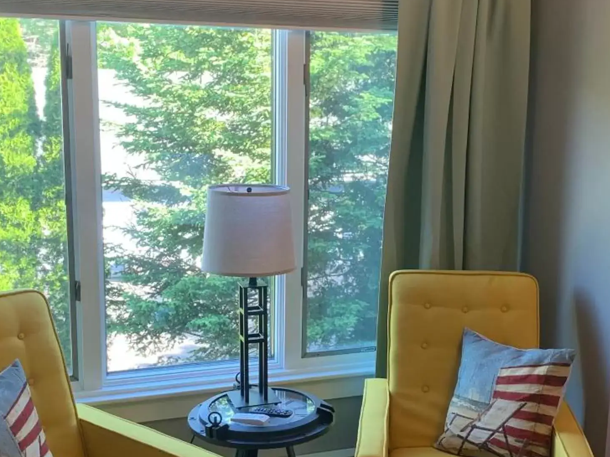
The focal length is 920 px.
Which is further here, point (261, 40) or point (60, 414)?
point (261, 40)

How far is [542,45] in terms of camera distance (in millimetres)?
3100

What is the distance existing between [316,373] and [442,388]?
1.73 feet

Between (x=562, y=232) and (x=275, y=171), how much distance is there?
98 centimetres

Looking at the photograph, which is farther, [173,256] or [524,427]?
[173,256]

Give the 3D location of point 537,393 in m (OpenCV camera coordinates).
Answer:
(0.66, 0.47, 2.56)

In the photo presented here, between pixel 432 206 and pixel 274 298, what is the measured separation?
63cm

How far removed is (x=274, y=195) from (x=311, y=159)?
1.97 ft

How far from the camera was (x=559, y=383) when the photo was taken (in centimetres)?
256

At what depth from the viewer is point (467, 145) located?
3.01 meters

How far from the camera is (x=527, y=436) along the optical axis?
253 centimetres

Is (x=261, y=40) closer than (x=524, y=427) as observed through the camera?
No

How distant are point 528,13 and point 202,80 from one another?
1085 mm

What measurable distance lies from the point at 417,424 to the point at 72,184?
50.9 inches

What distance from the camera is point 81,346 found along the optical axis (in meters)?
2.94

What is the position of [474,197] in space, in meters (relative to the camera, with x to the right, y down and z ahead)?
(0.56, -0.10, 3.03)

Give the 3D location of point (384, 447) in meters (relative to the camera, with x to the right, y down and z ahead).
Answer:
(0.21, 0.58, 2.39)

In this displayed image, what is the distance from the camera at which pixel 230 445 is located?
2.53 metres

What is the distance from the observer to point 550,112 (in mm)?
3065

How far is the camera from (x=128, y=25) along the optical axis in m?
2.84

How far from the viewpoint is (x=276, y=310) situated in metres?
3.14
